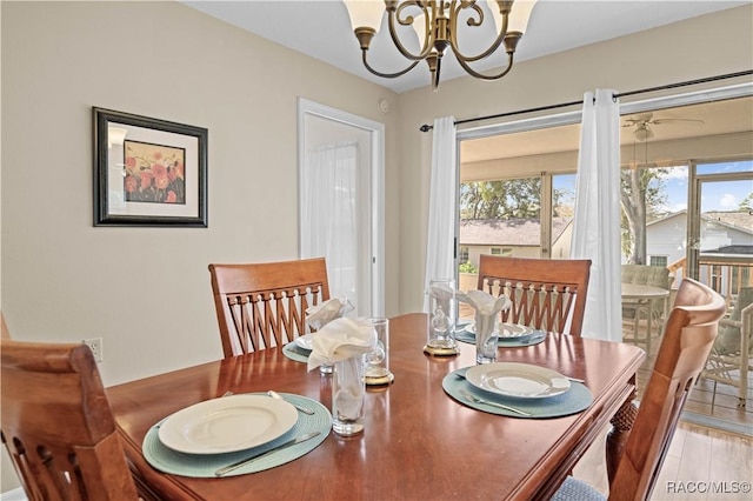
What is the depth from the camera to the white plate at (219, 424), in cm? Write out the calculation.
Edges: (157, 435), (298, 411)
Physical size across the line of sight ~ 28.2 cm
Size in pixels = sqrt((298 - 157)**2 + (435 - 411)**2) = 143 px
Focal length ~ 440 px
Distance = focal length * physical size / size in pixels = 440 * 28.2 / 143 = 86.8 cm
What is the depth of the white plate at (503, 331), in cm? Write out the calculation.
Edges: (464, 326), (532, 334)
Physical size across the line of sight ~ 25.4 cm
Size in pixels = sqrt((532 - 464)**2 + (334 - 326)**2) = 68 px
Distance = focal length * physical size / size in pixels = 440 * 25.4 / 68 = 164.4 cm
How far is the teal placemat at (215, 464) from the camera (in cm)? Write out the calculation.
Edges: (144, 458), (331, 418)
Physical size across the line of sight ~ 33.3 cm
Size in pixels = sqrt((331 - 144)**2 + (458 - 418)**2) = 191 px
Distance = focal length * physical size / size in pixels = 440 * 33.3 / 191 = 76.7 cm
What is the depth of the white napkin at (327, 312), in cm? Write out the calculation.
Edges: (306, 323), (349, 300)
Physical size across the line of sight ~ 14.1 cm
Size in pixels = sqrt((349 - 306)**2 + (323 - 300)**2) = 49 px
Distance = focal length * physical size / size in pixels = 440 * 14.1 / 49 = 126.6 cm
